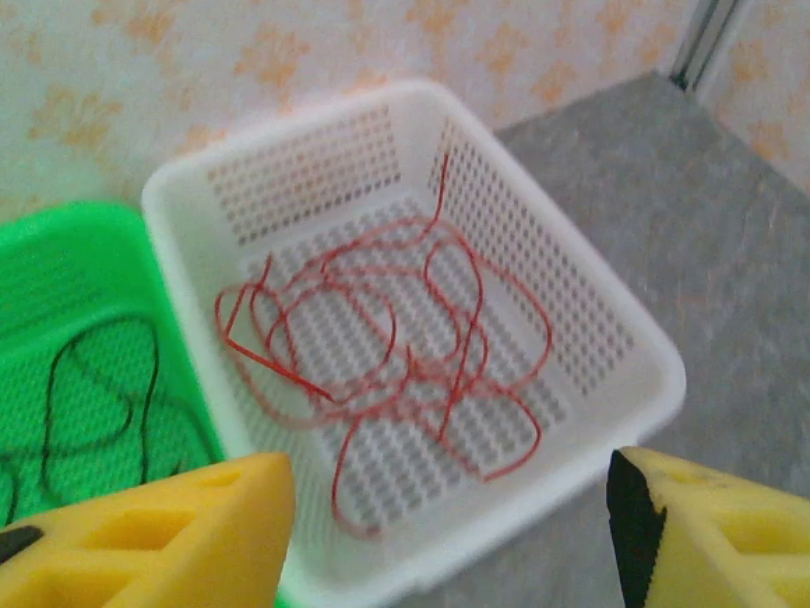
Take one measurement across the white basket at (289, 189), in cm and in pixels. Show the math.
True size ≈ 26.8 cm
Edges: (211, 411), (598, 254)
Apparent size = √((598 − 211)² + (411 − 254)²) = 418 px
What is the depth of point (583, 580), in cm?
36.5
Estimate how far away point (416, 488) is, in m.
0.389
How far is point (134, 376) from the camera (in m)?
0.433
